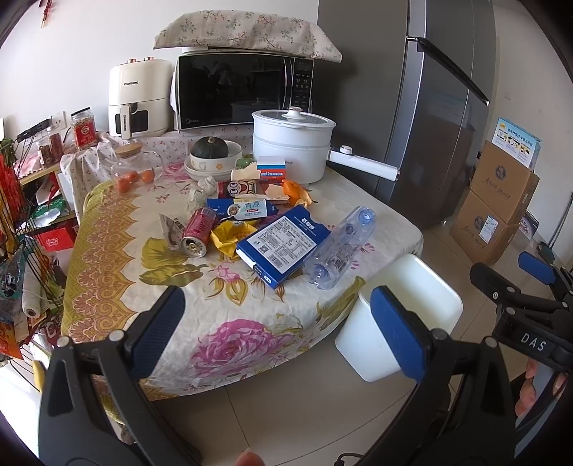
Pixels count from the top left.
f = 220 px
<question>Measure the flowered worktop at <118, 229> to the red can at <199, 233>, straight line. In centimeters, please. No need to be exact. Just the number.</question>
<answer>23</answer>
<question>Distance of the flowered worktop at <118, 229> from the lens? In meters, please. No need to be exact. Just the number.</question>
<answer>0.39</answer>
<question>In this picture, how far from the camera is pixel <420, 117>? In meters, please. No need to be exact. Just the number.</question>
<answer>0.50</answer>
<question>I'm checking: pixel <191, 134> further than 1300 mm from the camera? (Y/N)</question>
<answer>N</answer>
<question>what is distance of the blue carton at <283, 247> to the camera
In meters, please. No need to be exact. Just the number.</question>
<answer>0.35</answer>
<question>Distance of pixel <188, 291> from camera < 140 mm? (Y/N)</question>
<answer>N</answer>
